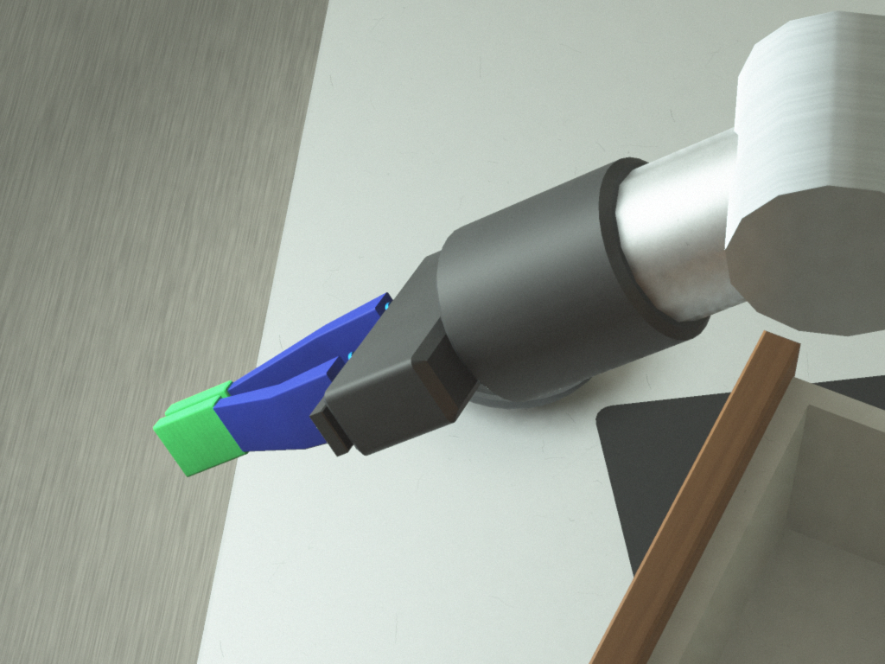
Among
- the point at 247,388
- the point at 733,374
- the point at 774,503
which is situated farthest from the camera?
the point at 733,374

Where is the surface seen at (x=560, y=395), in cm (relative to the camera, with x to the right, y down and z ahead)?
(5.8, 3.1, 146.1)

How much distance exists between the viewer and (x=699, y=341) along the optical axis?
1.518 m

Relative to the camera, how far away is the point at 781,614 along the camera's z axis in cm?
93.3

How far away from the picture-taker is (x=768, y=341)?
0.902 metres

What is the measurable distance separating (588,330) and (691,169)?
65mm

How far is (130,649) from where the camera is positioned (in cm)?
234.1

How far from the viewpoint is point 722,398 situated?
1494 millimetres

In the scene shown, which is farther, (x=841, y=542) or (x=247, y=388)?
(x=247, y=388)

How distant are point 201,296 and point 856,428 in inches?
67.09

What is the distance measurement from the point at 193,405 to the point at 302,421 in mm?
63

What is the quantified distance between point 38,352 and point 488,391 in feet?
3.623

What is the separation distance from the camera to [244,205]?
2.643 metres

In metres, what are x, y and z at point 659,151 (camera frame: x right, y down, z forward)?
(0.116, -0.097, 1.602)

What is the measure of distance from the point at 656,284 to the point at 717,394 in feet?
1.751

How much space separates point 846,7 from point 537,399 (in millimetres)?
357

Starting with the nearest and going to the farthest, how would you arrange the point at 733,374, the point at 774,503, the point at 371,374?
1. the point at 774,503
2. the point at 371,374
3. the point at 733,374

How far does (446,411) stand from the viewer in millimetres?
1000

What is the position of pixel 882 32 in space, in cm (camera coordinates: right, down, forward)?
(13.9, -9.5, 94.4)

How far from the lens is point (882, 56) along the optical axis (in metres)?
0.937

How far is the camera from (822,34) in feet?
3.102

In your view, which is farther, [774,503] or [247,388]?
[247,388]

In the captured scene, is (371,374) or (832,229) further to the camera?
(371,374)
